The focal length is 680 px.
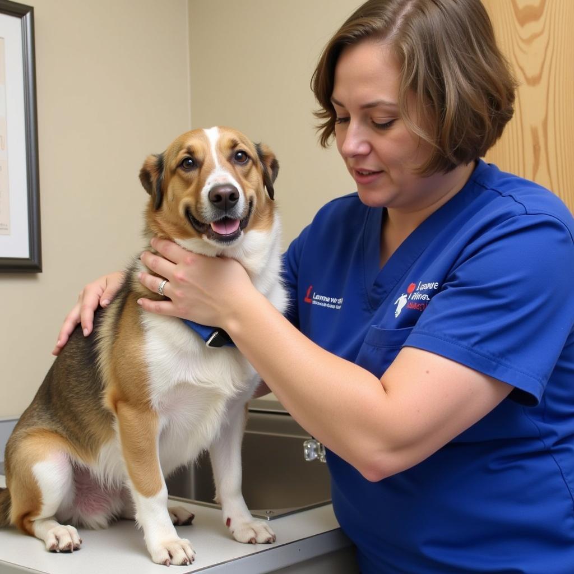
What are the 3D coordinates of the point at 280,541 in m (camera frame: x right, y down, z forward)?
(-0.01, 0.43, 1.14)

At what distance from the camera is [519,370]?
913mm

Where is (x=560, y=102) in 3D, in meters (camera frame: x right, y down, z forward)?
(0.62, -0.42, 1.55)

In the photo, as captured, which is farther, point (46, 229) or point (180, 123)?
point (180, 123)

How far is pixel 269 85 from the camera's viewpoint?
7.25ft

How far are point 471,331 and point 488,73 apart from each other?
17.3 inches

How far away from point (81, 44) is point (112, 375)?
1330mm

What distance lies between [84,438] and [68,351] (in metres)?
0.20

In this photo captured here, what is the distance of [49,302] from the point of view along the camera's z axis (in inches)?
80.0

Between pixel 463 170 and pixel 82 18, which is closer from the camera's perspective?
pixel 463 170

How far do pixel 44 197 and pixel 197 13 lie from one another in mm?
920

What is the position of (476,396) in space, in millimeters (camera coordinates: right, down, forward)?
(257, 147, 916)

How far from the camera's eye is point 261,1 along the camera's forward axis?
2.22m

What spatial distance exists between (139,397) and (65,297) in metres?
1.05

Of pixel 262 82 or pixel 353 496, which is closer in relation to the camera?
pixel 353 496

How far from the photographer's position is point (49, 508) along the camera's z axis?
1.21m

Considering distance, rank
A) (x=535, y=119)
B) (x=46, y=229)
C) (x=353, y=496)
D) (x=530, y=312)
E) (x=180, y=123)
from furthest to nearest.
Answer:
(x=180, y=123) > (x=46, y=229) > (x=535, y=119) > (x=353, y=496) > (x=530, y=312)

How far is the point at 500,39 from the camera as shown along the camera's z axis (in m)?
1.64

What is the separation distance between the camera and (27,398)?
1999 mm

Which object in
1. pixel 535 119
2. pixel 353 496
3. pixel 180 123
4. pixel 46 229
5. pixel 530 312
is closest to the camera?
pixel 530 312

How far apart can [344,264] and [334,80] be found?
13.6 inches

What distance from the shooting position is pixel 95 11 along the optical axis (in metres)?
2.14

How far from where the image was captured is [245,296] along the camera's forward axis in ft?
3.55
